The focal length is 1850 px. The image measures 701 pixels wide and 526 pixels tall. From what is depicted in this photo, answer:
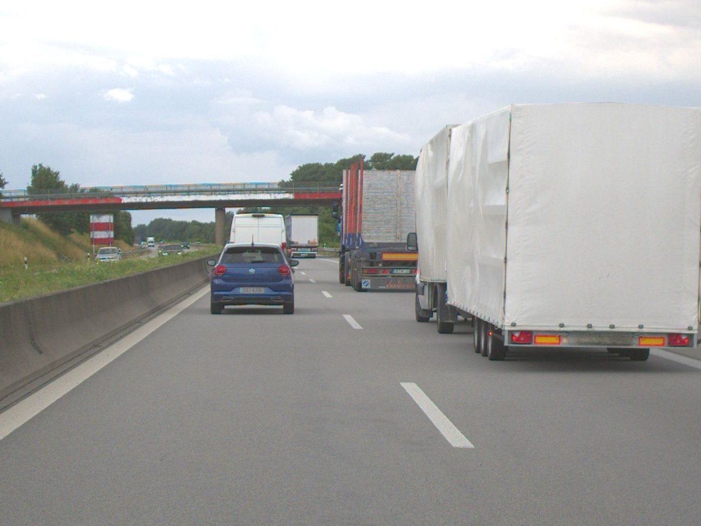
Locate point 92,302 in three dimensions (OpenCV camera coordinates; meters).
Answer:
(-3.58, 0.55, 25.62)

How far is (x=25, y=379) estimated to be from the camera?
17883 mm

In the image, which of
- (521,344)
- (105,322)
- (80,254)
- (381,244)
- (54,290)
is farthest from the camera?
(381,244)

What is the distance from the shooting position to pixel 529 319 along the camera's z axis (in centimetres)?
2001

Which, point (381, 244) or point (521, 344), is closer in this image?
point (521, 344)

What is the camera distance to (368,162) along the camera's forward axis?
57.9m

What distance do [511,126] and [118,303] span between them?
30.7ft

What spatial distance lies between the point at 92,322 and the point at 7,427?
10790mm

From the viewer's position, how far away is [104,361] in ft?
73.5

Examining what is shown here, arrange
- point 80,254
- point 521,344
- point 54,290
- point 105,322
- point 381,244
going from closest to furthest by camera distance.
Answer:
point 521,344 → point 54,290 → point 105,322 → point 80,254 → point 381,244

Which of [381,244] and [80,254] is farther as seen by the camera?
[381,244]

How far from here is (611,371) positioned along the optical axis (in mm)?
20997

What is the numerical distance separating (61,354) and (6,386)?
3.86 metres

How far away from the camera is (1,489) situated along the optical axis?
1110cm

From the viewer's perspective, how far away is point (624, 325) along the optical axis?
777 inches

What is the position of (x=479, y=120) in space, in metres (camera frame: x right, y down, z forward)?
(1.89, -2.07, 27.10)

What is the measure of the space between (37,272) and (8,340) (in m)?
8.32

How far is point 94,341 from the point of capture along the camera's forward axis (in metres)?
24.3

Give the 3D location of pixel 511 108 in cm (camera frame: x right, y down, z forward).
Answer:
(191, -182, 2198)

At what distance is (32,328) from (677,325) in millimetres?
6954

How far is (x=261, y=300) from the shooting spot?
36.0m

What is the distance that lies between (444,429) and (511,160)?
25.8ft

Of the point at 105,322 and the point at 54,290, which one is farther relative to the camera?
the point at 105,322
